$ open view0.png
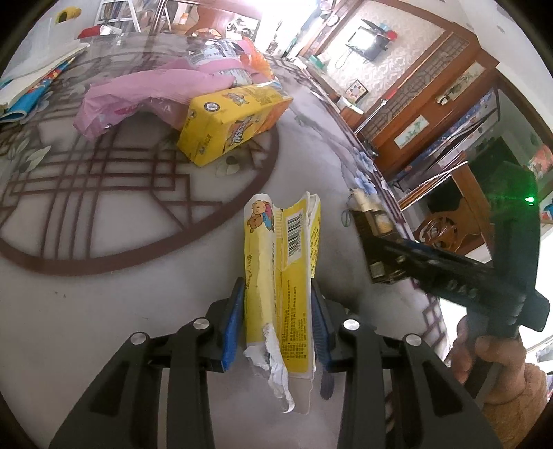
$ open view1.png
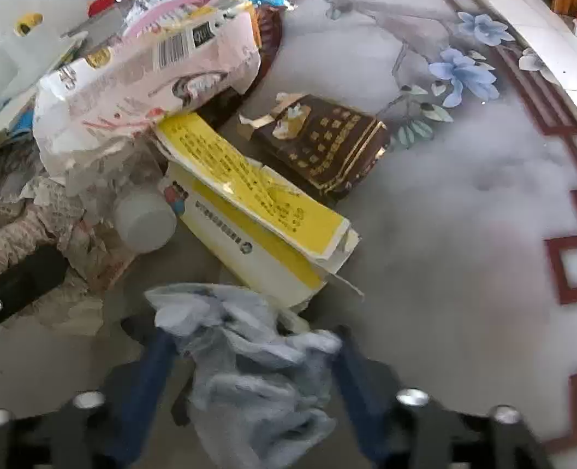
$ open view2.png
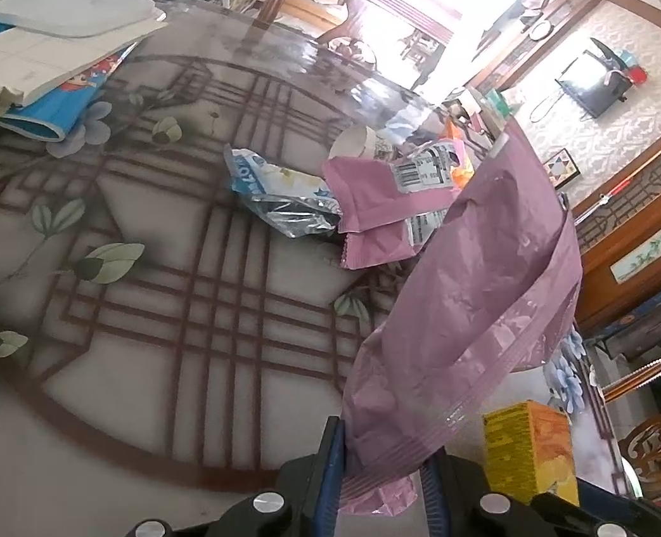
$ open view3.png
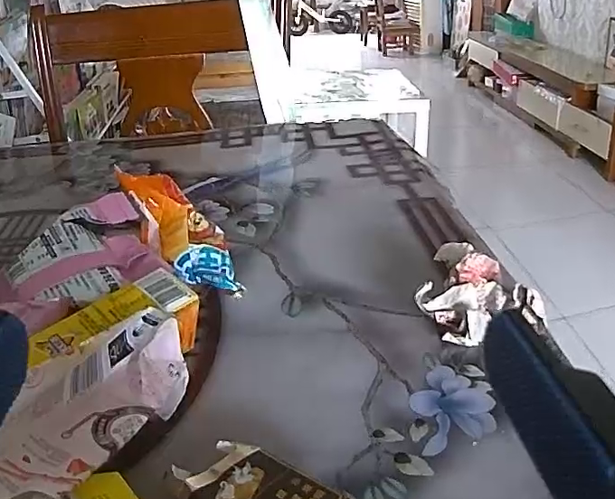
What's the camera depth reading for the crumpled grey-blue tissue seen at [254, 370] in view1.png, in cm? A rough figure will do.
Around 11 centimetres.
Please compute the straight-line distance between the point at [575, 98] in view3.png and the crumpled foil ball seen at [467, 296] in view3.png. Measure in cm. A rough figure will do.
Around 260 centimetres.
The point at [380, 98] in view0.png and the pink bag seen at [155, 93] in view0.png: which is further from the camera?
The point at [380, 98] in view0.png.
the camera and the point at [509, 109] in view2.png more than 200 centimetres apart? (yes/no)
Yes.
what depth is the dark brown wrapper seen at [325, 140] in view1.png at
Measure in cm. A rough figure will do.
Around 17 centimetres.
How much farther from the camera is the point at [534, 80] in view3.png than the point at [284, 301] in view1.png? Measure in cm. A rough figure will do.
278 centimetres.
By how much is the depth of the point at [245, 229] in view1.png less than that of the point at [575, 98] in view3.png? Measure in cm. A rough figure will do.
235 centimetres.
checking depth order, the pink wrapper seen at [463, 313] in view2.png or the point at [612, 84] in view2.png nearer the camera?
The pink wrapper seen at [463, 313] in view2.png.
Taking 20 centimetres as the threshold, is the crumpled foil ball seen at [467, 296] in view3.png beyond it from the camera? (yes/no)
Yes.
